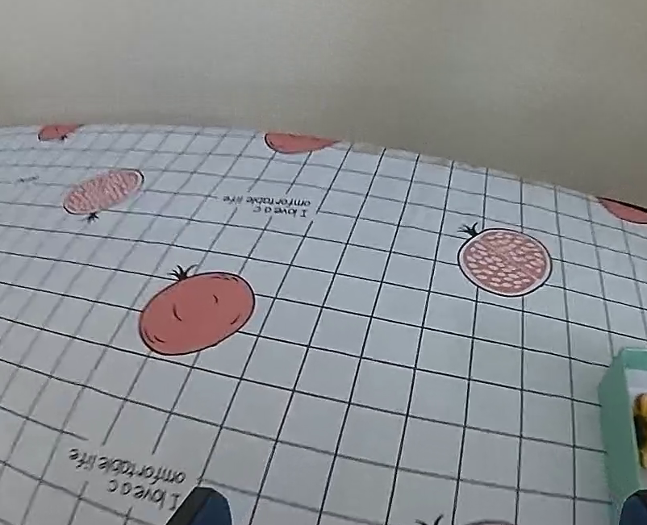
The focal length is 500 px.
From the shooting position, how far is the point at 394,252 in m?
0.322

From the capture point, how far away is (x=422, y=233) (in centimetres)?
33.7

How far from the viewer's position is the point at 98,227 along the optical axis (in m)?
0.356

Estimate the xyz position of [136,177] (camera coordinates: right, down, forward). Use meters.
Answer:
(-0.162, -0.077, 0.404)

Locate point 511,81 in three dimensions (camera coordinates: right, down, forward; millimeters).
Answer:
(166, -178, 423)

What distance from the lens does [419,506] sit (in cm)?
19.7

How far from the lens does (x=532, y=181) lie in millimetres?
387

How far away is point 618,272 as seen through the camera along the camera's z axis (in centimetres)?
31.0

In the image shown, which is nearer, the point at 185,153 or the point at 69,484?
the point at 69,484

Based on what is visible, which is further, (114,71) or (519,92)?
(114,71)

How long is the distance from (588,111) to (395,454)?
37.8 cm

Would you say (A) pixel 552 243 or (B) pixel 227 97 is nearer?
(A) pixel 552 243

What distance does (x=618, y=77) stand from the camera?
380mm

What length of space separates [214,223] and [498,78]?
0.288 metres

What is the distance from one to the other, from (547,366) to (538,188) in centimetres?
18.6

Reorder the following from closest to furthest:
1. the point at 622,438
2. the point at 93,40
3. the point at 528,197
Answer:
1. the point at 622,438
2. the point at 528,197
3. the point at 93,40

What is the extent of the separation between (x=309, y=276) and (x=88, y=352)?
0.143 meters

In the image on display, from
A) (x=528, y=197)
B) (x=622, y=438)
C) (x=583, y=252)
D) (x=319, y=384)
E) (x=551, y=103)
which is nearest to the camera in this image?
(x=622, y=438)

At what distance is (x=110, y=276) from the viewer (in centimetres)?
31.5

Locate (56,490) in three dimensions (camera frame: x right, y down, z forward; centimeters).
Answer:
(-14.1, 10.3, 20.5)

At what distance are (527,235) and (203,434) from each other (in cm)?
25.6

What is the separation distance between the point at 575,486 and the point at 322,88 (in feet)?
1.398

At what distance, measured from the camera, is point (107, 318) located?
0.288 meters
